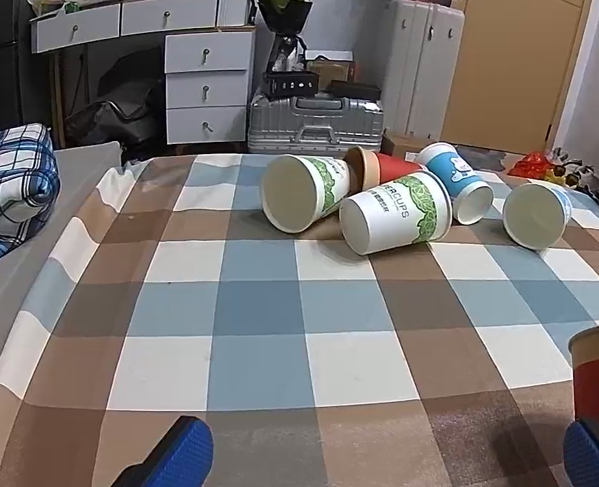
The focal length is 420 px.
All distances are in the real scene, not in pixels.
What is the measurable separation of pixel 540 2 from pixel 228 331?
2.327 metres

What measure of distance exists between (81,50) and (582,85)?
2634 mm

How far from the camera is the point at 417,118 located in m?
1.598

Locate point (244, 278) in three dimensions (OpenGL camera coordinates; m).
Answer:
(-0.043, -0.026, -0.324)

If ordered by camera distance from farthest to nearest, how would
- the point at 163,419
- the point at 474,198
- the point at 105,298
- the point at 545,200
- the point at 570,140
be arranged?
1. the point at 570,140
2. the point at 474,198
3. the point at 545,200
4. the point at 105,298
5. the point at 163,419

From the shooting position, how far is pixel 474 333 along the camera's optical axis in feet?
0.909

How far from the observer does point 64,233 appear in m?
0.322

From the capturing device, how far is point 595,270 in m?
0.366

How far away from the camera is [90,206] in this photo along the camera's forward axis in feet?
1.239

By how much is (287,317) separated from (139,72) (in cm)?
178.8

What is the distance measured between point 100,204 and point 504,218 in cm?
41.8

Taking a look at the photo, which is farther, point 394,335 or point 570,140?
point 570,140

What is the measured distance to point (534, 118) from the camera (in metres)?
2.049

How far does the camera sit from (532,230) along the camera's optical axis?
0.385 m

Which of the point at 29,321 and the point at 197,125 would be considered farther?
the point at 197,125

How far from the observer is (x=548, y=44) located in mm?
1813

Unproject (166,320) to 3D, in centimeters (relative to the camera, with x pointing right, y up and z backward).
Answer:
(-9.4, -5.0, -28.0)

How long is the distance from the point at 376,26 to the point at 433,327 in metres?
1.907

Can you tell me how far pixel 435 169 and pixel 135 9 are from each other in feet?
4.723

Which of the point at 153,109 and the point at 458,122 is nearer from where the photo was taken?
the point at 153,109

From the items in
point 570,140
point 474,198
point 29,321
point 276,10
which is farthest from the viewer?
point 570,140

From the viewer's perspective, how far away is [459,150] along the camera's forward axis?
2083 mm

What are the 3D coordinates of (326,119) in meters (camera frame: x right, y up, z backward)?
(0.079, 0.417, -1.380)
